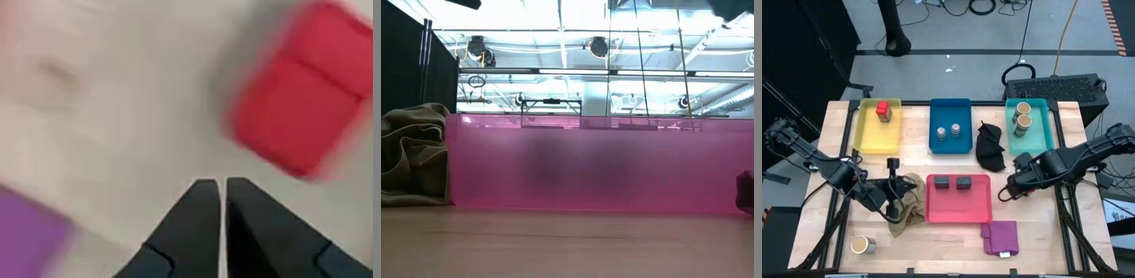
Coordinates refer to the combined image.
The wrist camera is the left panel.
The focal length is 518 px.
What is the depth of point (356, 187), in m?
0.286
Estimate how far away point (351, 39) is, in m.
0.189
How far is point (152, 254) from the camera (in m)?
0.070
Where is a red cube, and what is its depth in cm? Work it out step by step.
Location: (311, 85)
Edges: (263, 156), (361, 20)
Size in the image = √((361 - 263)² + (156 - 20)²) = 168 px
Actual size ≈ 6.2 cm
Distance = focal length × actual size / size in the image = 518 × 6.2 / 168 = 19.1 cm
